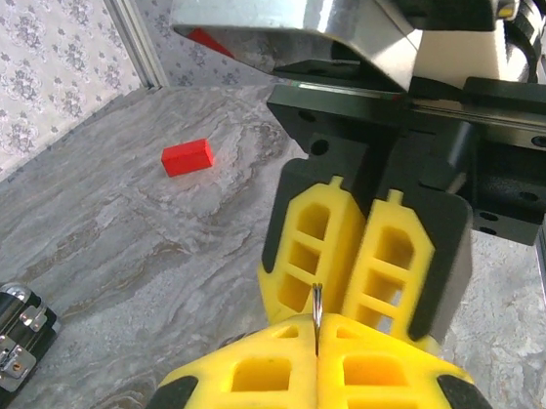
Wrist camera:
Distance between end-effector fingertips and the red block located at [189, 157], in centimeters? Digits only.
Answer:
44.6
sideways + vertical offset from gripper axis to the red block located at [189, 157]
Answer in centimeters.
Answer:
16.4 to the left and 10.3 down
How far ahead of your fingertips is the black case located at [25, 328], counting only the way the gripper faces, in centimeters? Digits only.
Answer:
15.2
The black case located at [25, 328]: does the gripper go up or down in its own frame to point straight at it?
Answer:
down
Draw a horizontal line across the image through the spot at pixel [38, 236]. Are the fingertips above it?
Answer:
no
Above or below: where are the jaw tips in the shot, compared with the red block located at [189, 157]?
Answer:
below
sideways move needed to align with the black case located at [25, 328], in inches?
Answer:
8.9 to the left
